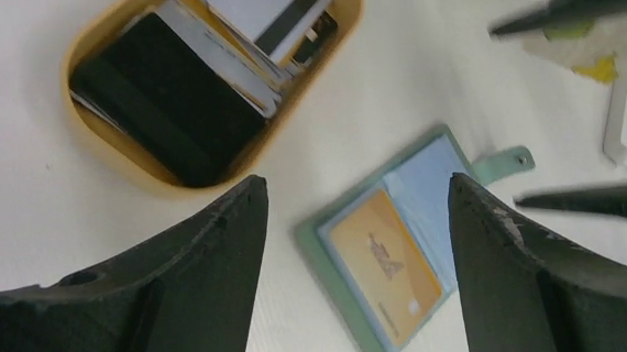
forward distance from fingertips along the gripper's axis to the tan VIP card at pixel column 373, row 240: 5.7 cm
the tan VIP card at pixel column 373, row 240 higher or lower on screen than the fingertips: lower
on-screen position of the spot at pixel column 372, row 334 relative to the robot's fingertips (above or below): below
